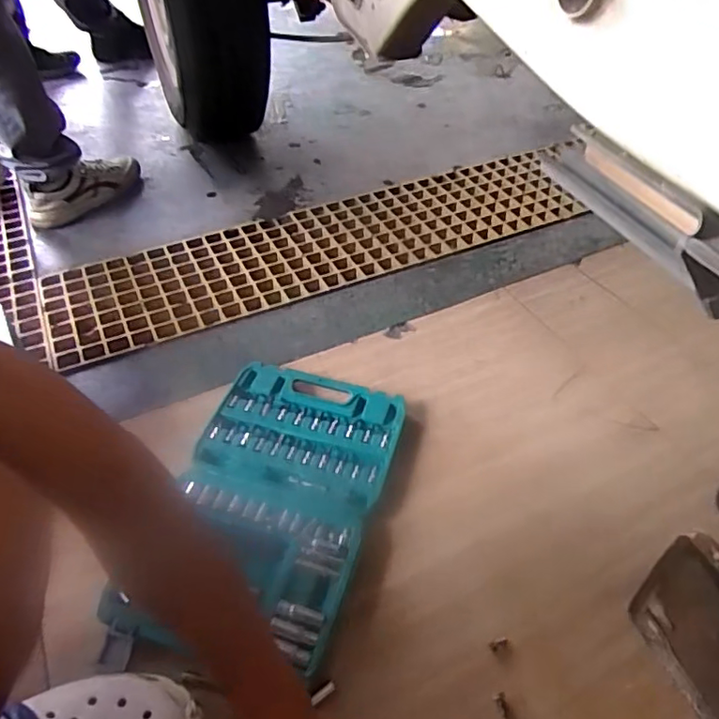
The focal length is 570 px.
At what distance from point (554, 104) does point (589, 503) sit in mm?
1175

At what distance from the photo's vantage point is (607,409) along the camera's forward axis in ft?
2.605

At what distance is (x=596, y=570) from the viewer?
634mm

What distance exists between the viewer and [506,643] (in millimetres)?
592

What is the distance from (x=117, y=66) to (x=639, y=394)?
62.77 inches

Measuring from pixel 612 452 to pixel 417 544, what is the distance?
0.984 ft

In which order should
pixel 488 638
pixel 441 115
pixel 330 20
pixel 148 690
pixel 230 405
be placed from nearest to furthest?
pixel 148 690 → pixel 488 638 → pixel 230 405 → pixel 330 20 → pixel 441 115

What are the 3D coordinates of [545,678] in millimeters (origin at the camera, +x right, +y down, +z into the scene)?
(185, 317, 567)

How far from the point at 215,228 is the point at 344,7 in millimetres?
473

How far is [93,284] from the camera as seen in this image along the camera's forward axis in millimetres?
980

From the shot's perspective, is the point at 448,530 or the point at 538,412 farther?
the point at 538,412

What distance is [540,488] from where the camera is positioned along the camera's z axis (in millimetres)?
718

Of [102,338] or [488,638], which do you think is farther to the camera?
[102,338]

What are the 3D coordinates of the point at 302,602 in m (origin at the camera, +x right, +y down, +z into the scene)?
(-0.059, 0.251, 0.588)

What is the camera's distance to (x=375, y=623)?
0.591 m

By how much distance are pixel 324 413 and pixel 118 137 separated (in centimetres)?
97.7

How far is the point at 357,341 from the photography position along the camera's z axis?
35.06 inches

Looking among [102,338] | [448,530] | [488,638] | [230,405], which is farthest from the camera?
[102,338]

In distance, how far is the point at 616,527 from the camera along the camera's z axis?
0.672m

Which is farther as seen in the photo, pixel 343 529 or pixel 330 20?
pixel 330 20

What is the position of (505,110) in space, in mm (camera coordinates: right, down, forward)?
(390, -666, 1522)

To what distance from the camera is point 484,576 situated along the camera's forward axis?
0.636 meters

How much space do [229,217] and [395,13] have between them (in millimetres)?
540
